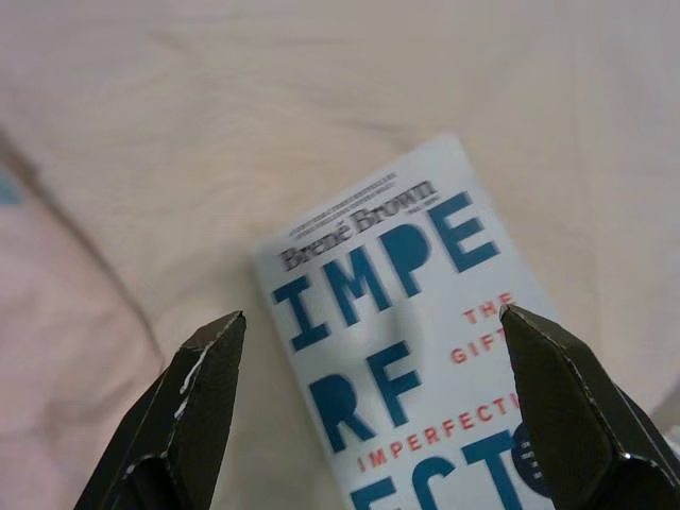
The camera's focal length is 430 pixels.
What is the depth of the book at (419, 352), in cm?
23.1
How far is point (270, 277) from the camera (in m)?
0.259
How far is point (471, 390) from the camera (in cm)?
22.0
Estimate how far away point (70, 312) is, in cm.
22.3
